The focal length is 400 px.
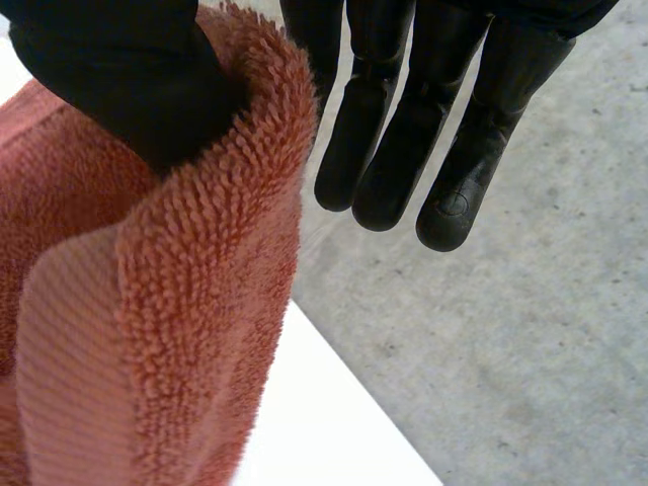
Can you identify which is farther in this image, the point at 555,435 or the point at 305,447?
the point at 555,435

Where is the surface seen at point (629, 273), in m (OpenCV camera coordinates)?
(0.402, 0.045, 0.514)

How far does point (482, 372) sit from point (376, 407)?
0.168 metres

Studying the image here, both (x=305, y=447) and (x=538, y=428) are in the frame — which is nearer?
(x=305, y=447)

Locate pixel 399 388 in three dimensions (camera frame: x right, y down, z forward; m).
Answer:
(0.123, 0.231, 0.619)

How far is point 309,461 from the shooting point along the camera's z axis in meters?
0.421

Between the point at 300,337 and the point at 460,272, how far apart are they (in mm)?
260

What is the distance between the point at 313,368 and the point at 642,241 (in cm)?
46.7

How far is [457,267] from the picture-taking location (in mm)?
596

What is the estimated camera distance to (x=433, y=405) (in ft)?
1.965

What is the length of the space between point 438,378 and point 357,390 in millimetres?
124

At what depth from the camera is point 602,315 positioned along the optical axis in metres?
0.523

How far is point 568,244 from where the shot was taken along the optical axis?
541 millimetres

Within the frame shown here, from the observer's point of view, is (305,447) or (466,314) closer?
(305,447)

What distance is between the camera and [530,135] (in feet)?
1.859

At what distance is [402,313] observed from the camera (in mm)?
624

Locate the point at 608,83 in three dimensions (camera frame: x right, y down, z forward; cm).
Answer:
(38.8, -21.1, 53.3)

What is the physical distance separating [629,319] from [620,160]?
209 mm

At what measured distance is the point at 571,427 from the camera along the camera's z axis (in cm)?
53.0

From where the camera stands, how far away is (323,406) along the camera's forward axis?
20.19 inches

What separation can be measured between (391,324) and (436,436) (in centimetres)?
17.8
